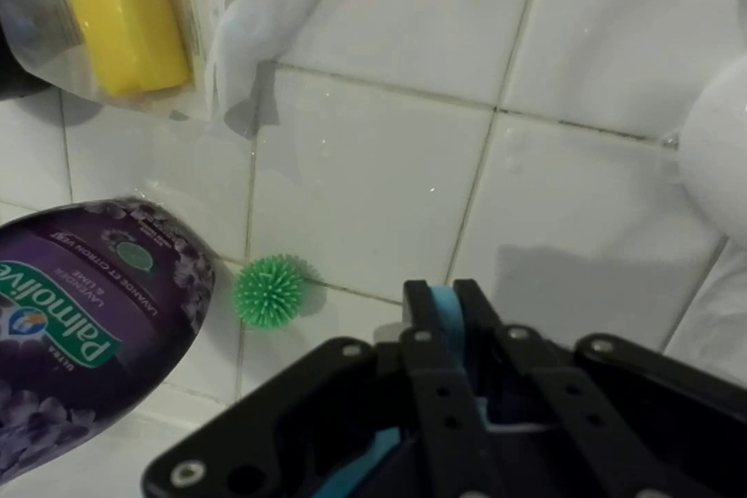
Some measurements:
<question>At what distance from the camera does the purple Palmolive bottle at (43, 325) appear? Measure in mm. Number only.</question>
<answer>200</answer>
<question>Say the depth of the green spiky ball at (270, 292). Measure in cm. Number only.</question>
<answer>26.1</answer>
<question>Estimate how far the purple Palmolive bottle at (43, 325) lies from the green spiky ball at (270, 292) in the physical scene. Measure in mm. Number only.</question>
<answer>101</answer>
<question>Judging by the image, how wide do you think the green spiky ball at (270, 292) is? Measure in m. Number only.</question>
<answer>0.035</answer>
